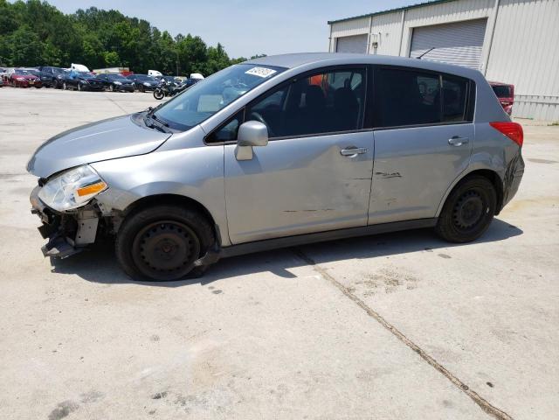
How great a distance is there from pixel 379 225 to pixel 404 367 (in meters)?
1.72

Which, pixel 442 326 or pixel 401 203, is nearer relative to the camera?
pixel 442 326

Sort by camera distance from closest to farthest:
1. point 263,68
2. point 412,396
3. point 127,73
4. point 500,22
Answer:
point 412,396
point 263,68
point 500,22
point 127,73

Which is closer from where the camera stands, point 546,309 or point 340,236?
point 546,309

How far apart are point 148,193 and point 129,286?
0.79m

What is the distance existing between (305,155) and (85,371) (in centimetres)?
221

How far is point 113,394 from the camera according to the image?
8.00ft

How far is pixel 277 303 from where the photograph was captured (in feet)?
11.2

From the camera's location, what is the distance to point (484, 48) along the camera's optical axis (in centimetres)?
2372

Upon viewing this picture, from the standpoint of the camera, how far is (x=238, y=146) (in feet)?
11.4

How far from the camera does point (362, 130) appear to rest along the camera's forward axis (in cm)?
394

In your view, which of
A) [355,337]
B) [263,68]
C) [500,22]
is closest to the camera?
[355,337]

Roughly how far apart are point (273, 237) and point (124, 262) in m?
1.21

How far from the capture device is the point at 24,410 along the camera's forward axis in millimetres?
2293

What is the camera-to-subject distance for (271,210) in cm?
371

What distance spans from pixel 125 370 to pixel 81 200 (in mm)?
1309

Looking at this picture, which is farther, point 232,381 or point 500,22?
point 500,22

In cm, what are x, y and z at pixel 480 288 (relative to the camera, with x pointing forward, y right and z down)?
(379, 168, 65)

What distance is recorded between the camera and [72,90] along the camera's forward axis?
1378 inches

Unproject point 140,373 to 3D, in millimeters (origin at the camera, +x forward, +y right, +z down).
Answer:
(2615, -804, 940)

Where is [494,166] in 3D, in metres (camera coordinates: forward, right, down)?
(4.54, 2.16, -0.43)

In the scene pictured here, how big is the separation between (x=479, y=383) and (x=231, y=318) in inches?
63.6

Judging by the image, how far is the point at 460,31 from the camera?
82.5 feet
